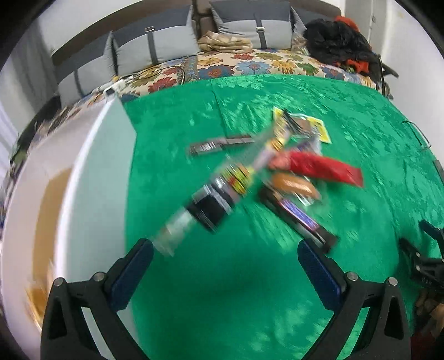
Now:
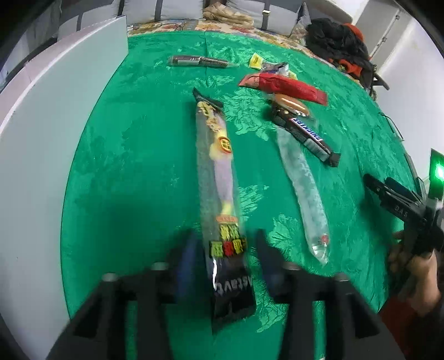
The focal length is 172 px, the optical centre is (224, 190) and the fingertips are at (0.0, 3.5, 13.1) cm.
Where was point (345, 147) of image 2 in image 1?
[381, 212]
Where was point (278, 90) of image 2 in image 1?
[310, 174]
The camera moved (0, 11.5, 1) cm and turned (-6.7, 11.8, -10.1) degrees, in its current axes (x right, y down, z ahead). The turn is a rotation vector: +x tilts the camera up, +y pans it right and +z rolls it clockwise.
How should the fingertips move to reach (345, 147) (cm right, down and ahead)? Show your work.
Same point in image 1: (381, 212)
Lens distortion: too large to triangulate
Depth ~ 21.4 cm
Right of the camera ~ 19.0 cm
Down from the camera ~ -6.8 cm
Offset = (right, down, depth) - fingertips = (19.0, -6.8, 21.4) - (0.0, 3.5, 13.1) = (19.0, -10.3, 8.3) cm
Is that point where the fingertips would close? no
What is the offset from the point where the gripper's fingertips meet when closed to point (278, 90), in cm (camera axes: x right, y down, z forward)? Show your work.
Same point in image 1: (310, 174)
Lens distortion: too large to triangulate
Depth ~ 20.9 cm
Right of the camera ~ 7.8 cm
Down from the camera ~ -14.5 cm
Offset = (right, down, depth) - fingertips = (7.8, -14.5, 20.9) - (0.0, 3.5, 13.1) = (7.8, -18.0, 7.8) cm
Is that point where the fingertips would close? no
